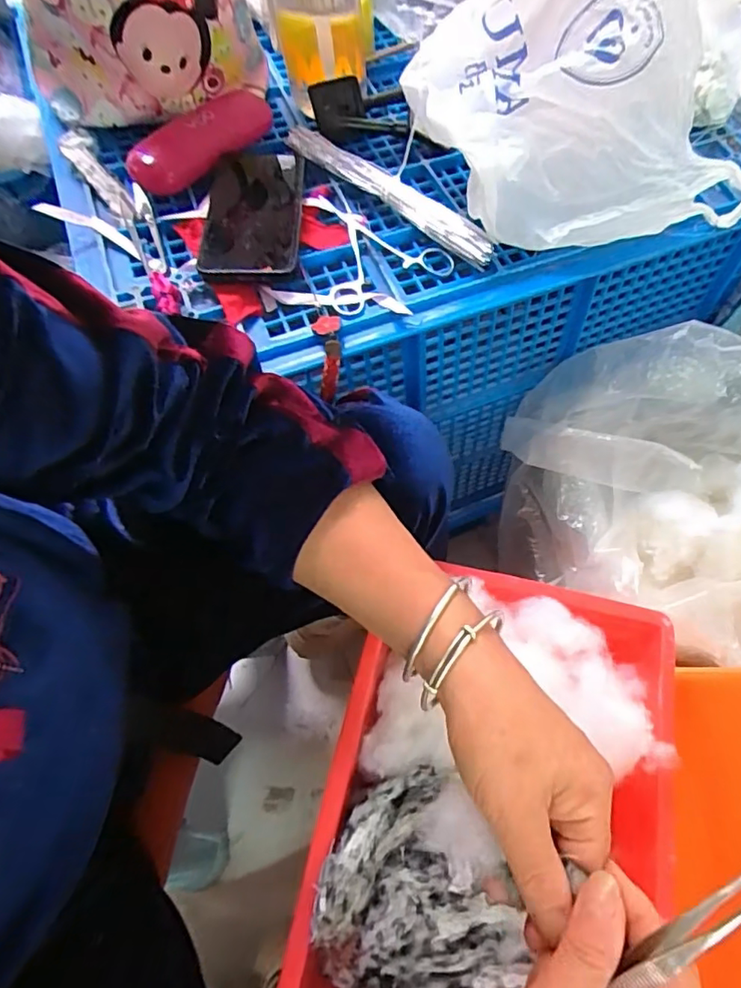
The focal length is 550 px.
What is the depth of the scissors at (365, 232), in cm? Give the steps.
Opposite edges: (303, 200), (443, 277)
Real size across the view ≈ 14.2 cm
Apparent size = √((443 - 303)² + (277 - 200)²) = 160 px
Depth = focal length · real size / apparent size = 550 · 14.2 / 160 = 48.8 cm
